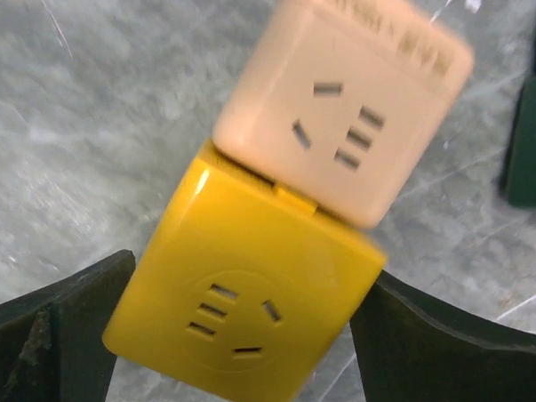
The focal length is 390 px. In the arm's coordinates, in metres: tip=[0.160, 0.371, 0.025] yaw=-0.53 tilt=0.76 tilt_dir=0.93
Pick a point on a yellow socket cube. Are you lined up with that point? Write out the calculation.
Yellow socket cube: pixel (242, 328)
Where the gripper would land, going straight down: (237, 260)
Error right in the image ≈ -0.001 m
Error up in the image ≈ -0.006 m
Image right, in the arm's axes = (cos(yaw), sin(yaw)) = (cos(-0.53), sin(-0.53)) = (0.863, -0.506)
Image up, in the arm's axes = (-sin(yaw), cos(yaw)) = (0.506, 0.863)
Move = error right · image right + error up · image up = -0.001 · (0.863, -0.506) + (-0.006) · (0.506, 0.863) = (-0.004, -0.005) m
Goal = tip + move = (0.160, 0.371) + (-0.004, -0.005) = (0.156, 0.366) m
Distance to move = √((-0.004)² + (-0.005)²) = 0.006 m
Lined up (within 0.02 m)? 0.006 < 0.02, so yes
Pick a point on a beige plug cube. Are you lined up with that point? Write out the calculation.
Beige plug cube: pixel (339, 116)
Where the gripper would land, going straight down: (237, 260)
Error right in the image ≈ 0.025 m
Error up in the image ≈ 0.049 m
Image right, in the arm's axes = (cos(yaw), sin(yaw)) = (cos(-0.53), sin(-0.53)) = (0.863, -0.506)
Image up, in the arm's axes = (-sin(yaw), cos(yaw)) = (0.506, 0.863)
Move = error right · image right + error up · image up = 0.025 · (0.863, -0.506) + 0.049 · (0.506, 0.863) = (0.046, 0.030) m
Goal = tip + move = (0.160, 0.371) + (0.046, 0.030) = (0.206, 0.401) m
Distance to move = √(0.046² + 0.030²) = 0.055 m
Lined up (within 0.02 m)? 0.055 ≥ 0.02, so no
